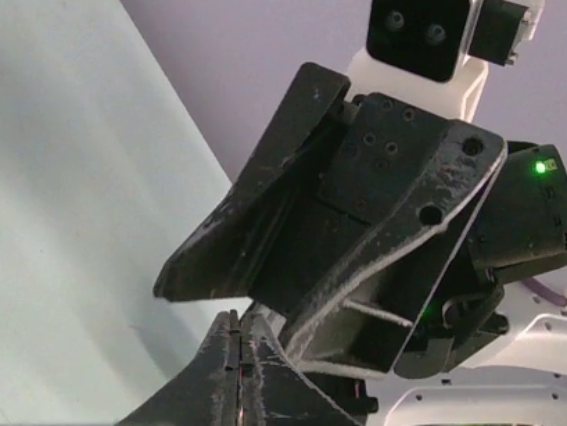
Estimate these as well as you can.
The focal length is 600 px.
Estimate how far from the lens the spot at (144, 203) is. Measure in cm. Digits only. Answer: 59
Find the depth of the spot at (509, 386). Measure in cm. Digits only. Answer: 47
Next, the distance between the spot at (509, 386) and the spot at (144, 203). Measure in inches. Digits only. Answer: 15
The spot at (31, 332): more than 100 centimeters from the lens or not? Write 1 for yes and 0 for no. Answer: 0
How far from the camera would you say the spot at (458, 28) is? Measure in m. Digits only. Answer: 0.24
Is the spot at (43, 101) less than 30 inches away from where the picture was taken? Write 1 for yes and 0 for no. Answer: 1
